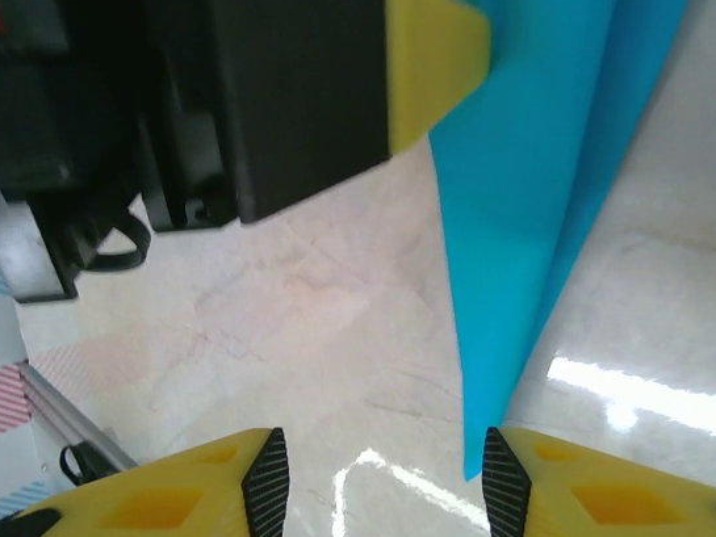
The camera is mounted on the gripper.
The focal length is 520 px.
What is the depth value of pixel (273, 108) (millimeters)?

The camera is 101 millimeters from pixel (273, 108).

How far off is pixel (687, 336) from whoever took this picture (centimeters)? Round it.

12 centimeters, roughly.

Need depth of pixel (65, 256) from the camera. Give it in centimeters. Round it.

The camera is 9 centimeters from pixel (65, 256).

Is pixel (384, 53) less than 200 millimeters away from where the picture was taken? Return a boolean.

True

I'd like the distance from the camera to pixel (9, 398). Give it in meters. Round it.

Maybe 0.67 meters.

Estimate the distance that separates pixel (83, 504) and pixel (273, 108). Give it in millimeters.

Best guess: 72 millimeters.

